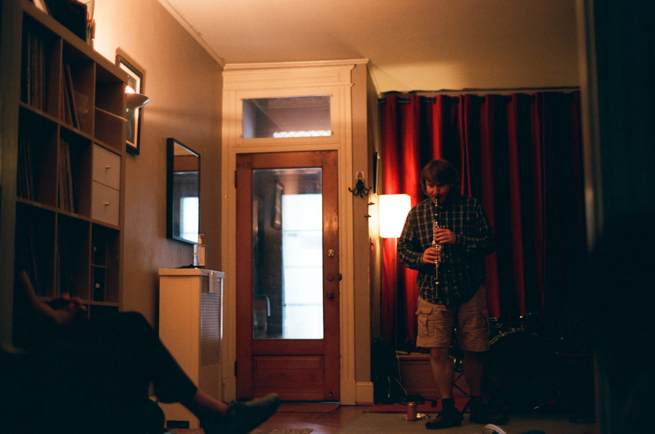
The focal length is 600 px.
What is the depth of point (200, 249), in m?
4.027
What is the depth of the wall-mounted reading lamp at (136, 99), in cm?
312.5
